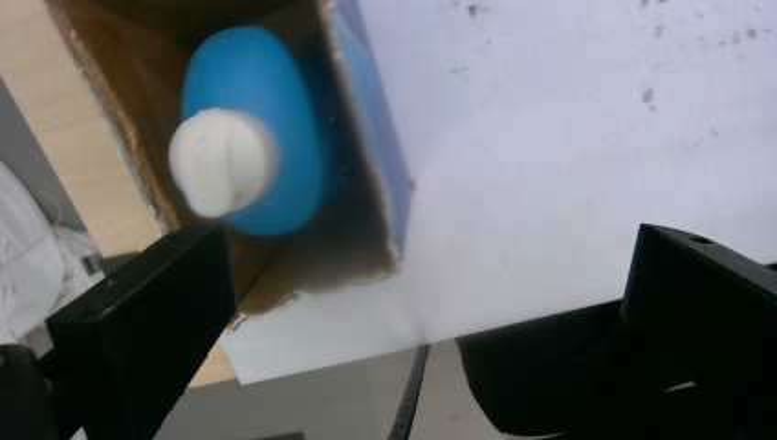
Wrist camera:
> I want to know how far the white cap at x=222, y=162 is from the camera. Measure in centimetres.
approximately 12.0 centimetres
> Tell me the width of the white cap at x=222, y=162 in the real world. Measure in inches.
approximately 1.3 inches
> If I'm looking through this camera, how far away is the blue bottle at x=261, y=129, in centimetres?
approximately 13.3 centimetres
